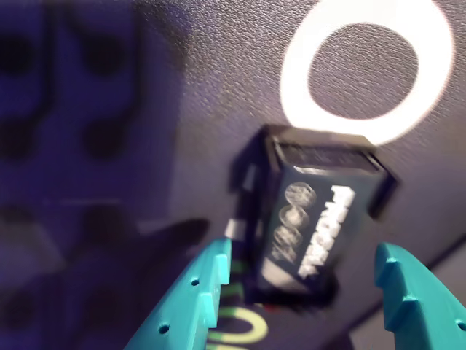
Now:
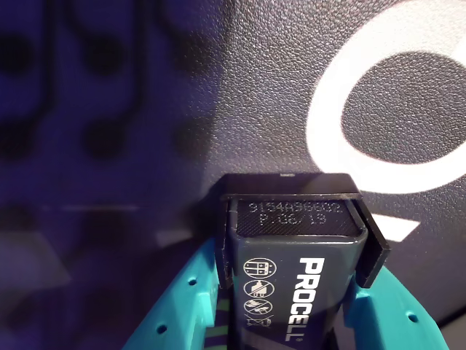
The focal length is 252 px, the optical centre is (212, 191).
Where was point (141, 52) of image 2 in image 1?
moved
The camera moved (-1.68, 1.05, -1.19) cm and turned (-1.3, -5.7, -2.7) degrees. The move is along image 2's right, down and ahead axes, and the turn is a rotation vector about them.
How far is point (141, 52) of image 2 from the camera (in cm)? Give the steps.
In image 1: it moved, so can't triangulate
Depth by eye ≈ 8.6 cm
